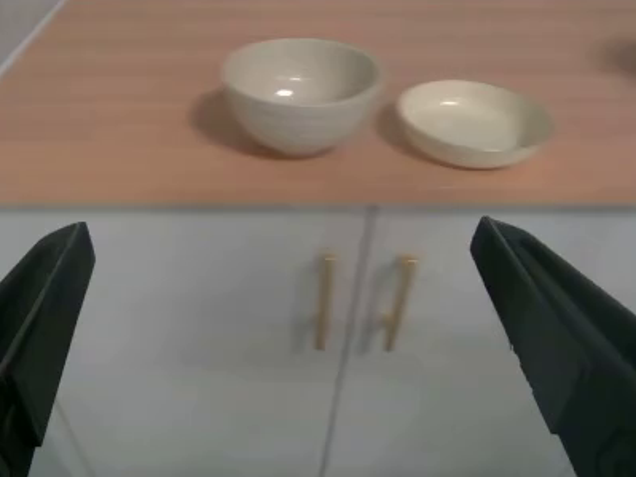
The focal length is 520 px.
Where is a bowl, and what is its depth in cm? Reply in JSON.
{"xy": [300, 80], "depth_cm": 48.9}
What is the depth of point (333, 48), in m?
0.477
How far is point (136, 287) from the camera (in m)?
0.515
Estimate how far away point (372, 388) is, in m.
0.624
